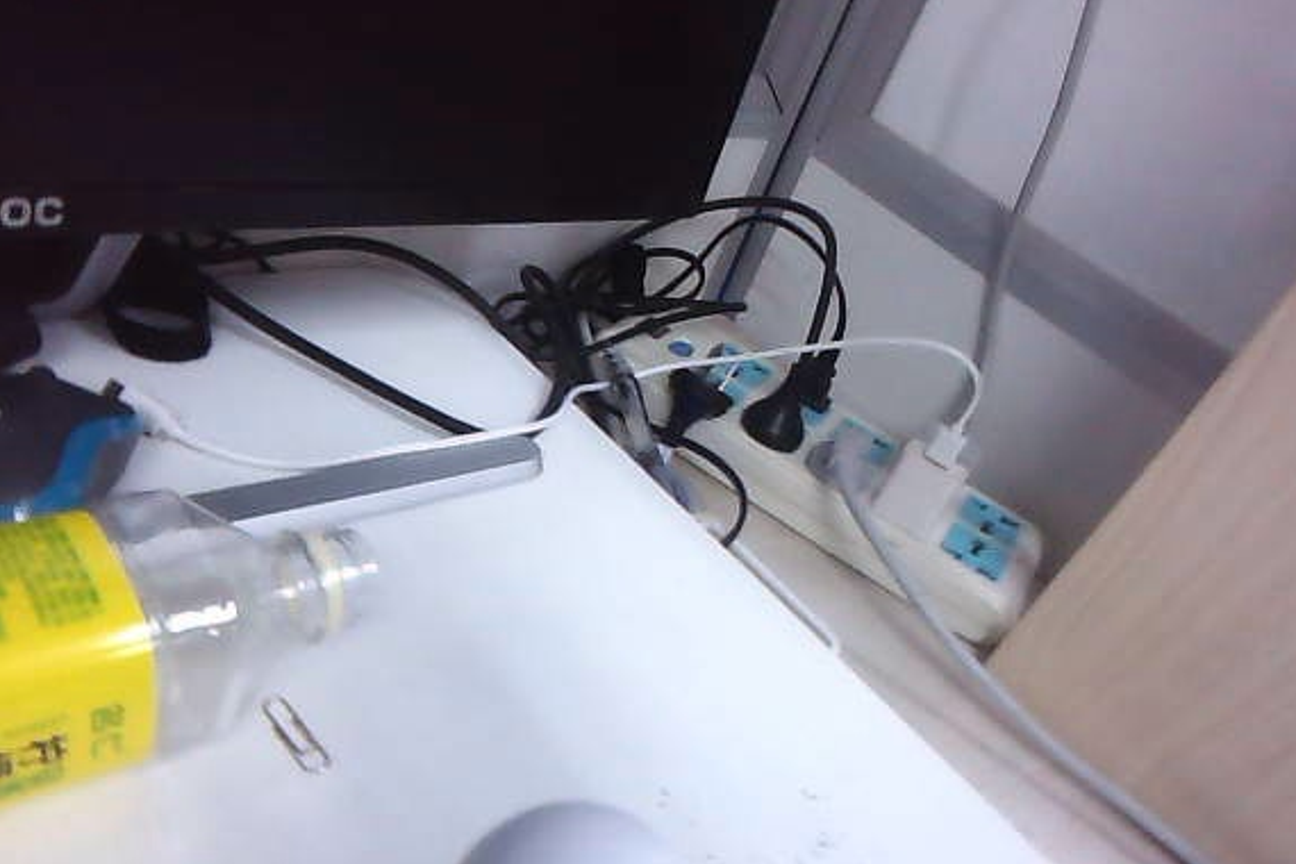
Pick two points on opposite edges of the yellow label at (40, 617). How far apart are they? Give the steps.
Physical size ≈ 6.1 cm
Edge pixels: (40, 519), (40, 787)
Size in pixels = 787 − 519 = 268 px
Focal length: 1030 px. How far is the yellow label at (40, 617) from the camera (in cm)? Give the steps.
Depth = focal length × physical size / size in pixels = 1030 × 6.1 / 268 = 23.4 cm
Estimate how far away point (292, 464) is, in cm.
36.6
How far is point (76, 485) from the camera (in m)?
0.281
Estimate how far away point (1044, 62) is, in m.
0.564
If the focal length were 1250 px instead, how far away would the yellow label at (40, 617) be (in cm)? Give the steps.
Depth = focal length × physical size / size in pixels = 1250 × 6.1 / 268 = 28.5 cm
